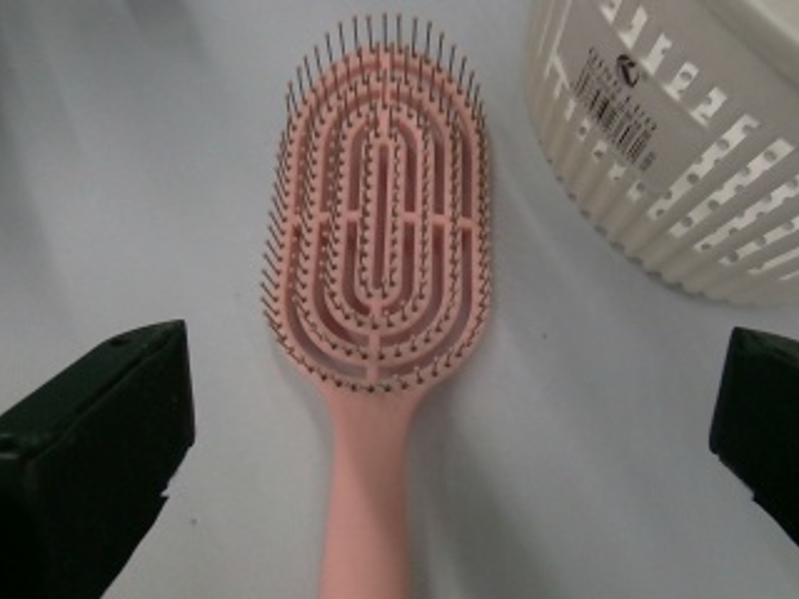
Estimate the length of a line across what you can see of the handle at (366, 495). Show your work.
True size ≈ 2.1 cm
Endpoints: (331, 494), (406, 497)
Apparent size = sqrt((406 - 331)^2 + (497 - 494)^2) = 75 px
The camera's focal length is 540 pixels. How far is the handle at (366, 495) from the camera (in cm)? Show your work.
Distance = focal length * true size / apparent size = 540 * 2.1 / 75 = 15.1 cm
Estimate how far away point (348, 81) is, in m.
0.186
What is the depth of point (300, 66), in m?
0.210
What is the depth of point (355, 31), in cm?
21.3
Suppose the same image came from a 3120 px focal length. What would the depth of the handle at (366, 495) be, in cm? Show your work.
Distance = focal length * true size / apparent size = 3120 * 2.1 / 75 = 87.4 cm
